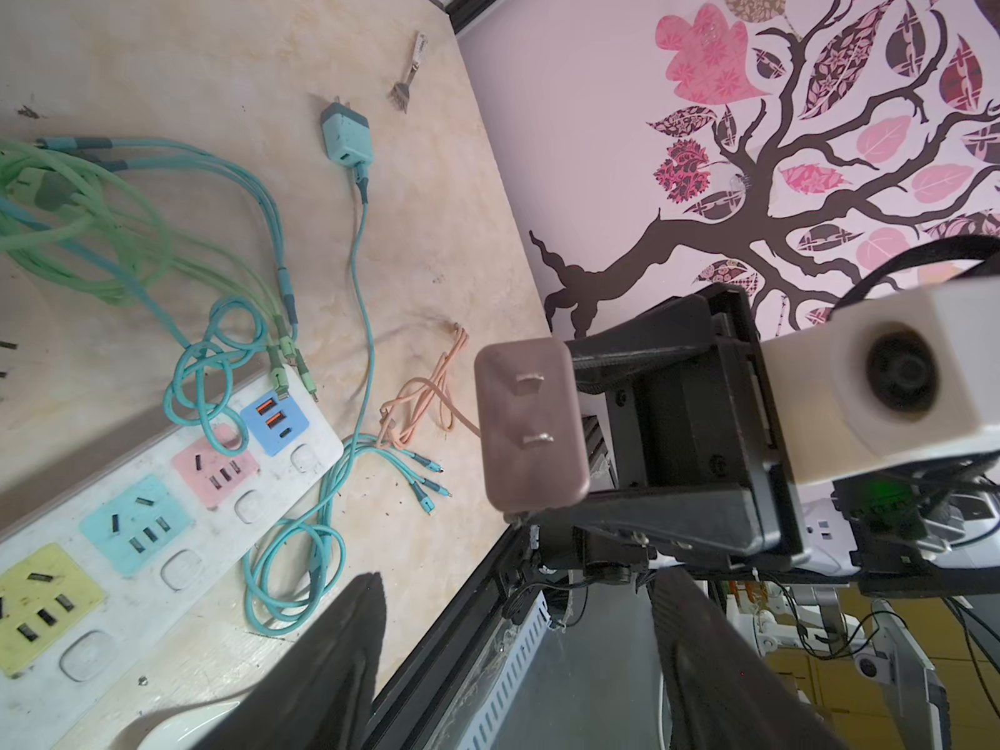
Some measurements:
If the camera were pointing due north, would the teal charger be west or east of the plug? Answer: west
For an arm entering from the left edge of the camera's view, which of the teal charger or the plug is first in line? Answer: the teal charger
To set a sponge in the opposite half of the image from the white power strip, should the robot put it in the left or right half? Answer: right
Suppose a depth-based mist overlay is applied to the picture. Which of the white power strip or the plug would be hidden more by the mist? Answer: the white power strip
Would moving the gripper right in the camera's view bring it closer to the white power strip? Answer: no
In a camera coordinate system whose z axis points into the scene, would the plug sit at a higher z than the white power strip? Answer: no
